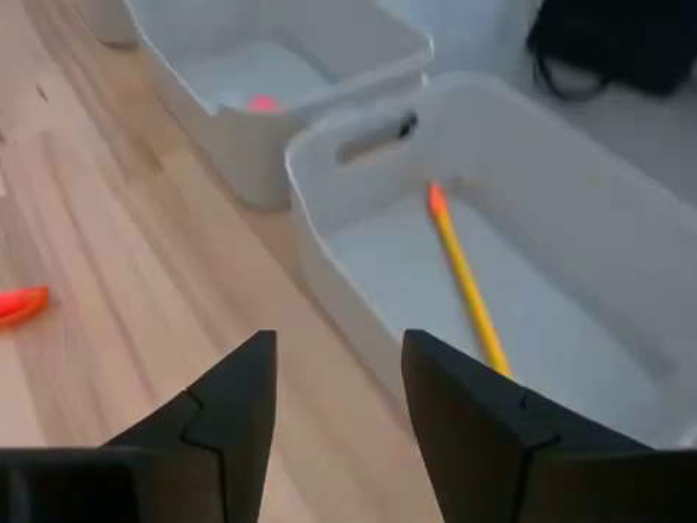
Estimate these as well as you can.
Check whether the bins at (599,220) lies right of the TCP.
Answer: Yes
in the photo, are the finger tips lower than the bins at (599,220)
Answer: Yes.
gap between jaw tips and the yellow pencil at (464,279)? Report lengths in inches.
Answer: 7 inches away.
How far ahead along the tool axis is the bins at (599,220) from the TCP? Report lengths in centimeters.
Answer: That'd be 14 centimeters.
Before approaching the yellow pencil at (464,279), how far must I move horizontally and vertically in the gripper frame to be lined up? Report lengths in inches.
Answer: Move the gripper 3 inches right and 2 inches down.
